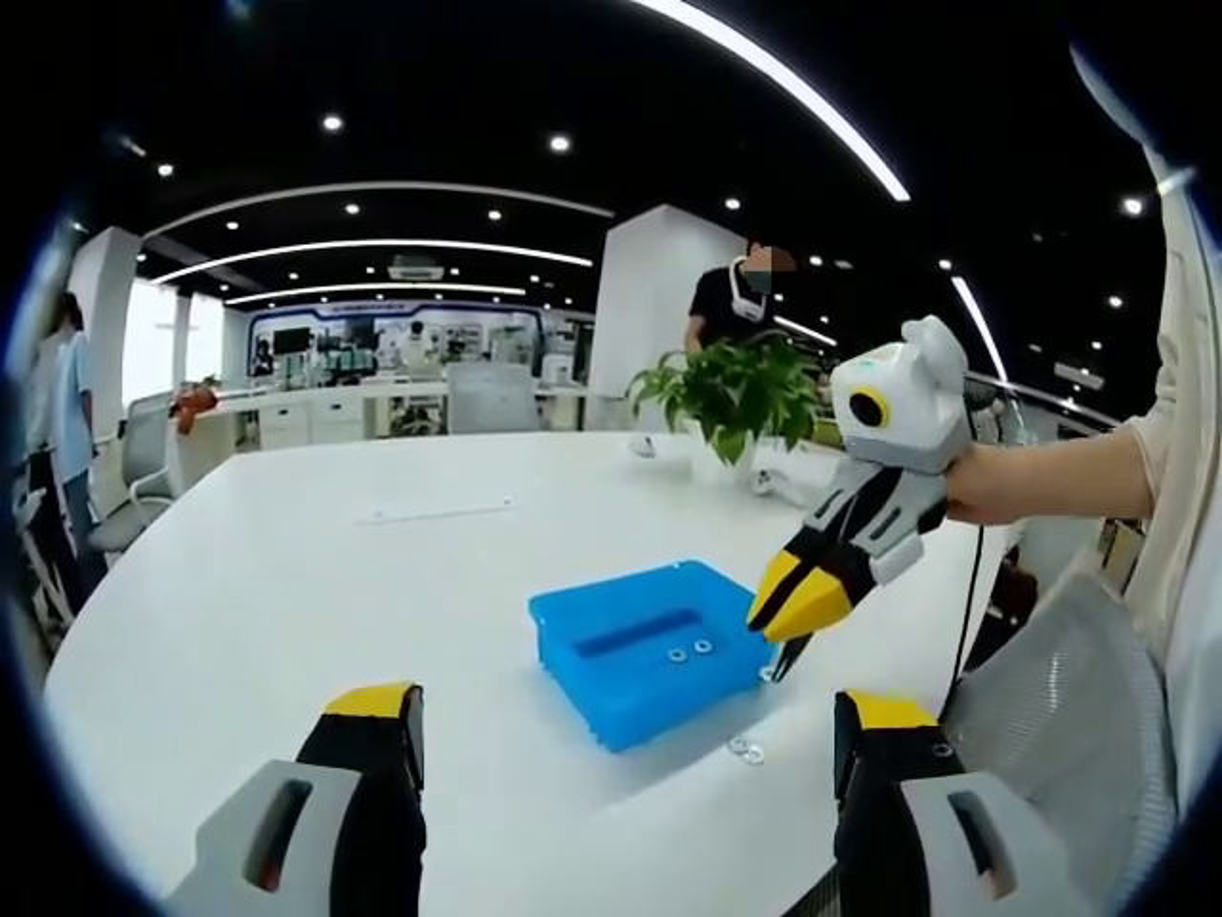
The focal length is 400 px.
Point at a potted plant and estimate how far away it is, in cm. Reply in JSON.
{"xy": [739, 392], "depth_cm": 67.9}
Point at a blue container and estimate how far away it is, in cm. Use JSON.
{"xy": [646, 648], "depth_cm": 31.2}
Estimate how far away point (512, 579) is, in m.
0.393
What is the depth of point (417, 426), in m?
3.983
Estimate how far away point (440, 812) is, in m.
0.147
